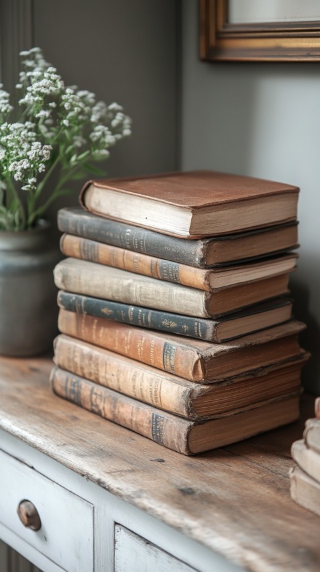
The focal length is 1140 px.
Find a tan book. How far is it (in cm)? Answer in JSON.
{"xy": [174, 385], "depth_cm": 108.0}
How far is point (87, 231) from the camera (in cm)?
118.2
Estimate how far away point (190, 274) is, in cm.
107.5
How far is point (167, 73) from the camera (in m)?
1.41
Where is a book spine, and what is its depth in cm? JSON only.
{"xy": [139, 316], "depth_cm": 113.0}
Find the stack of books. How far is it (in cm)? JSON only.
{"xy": [181, 307], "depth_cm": 109.2}
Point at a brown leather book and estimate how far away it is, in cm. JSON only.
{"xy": [170, 423], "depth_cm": 108.5}
